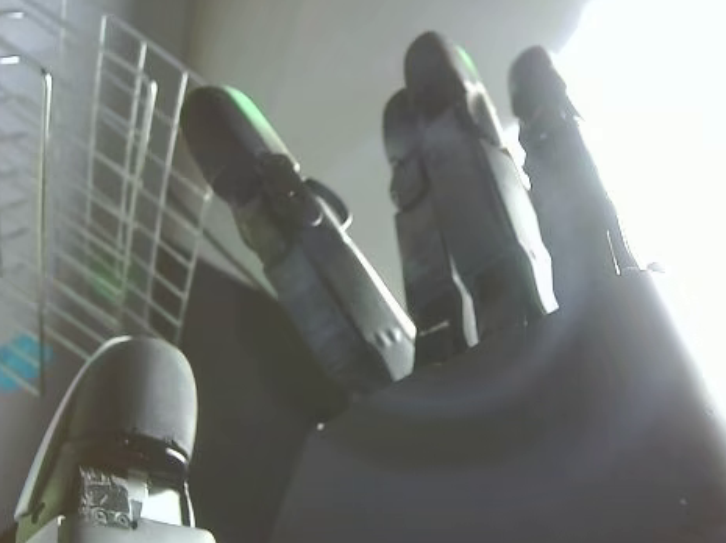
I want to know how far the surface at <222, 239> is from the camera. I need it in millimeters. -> About 554 mm
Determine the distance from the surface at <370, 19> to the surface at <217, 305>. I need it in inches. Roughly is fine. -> About 14 in
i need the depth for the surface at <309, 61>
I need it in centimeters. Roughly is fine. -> About 41 cm
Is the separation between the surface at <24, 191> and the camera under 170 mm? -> No
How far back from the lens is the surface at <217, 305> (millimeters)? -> About 592 mm
